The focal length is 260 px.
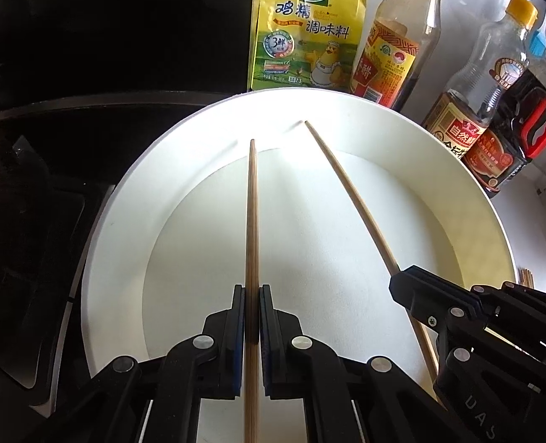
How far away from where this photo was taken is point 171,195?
169 millimetres

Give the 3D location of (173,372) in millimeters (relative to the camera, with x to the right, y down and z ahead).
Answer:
(-27, 43, 60)

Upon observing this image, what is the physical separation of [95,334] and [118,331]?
0.075ft

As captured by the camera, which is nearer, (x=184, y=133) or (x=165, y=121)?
(x=184, y=133)

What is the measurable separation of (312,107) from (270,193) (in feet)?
0.26

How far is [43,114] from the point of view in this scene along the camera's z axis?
0.25m

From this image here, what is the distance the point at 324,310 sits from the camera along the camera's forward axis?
0.530 ft

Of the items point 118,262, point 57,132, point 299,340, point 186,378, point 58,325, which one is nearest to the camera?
point 186,378

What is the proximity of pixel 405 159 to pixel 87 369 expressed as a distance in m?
0.32

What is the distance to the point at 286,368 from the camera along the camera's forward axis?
0.231 feet

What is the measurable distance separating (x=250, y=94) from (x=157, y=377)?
0.571ft

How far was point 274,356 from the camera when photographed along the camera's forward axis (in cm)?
7.3

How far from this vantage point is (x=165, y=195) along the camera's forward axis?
0.16 meters

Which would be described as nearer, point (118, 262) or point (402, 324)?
point (118, 262)

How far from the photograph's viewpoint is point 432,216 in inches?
8.41

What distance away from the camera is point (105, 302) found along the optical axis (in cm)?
10.4

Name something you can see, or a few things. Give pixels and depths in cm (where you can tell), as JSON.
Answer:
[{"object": "black gas stove", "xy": [54, 207]}, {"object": "long light-wood chopstick", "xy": [252, 241], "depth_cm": 13.9}, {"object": "red handle", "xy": [535, 150]}]

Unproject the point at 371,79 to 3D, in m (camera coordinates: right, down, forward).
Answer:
(0.100, -0.141, 0.215)
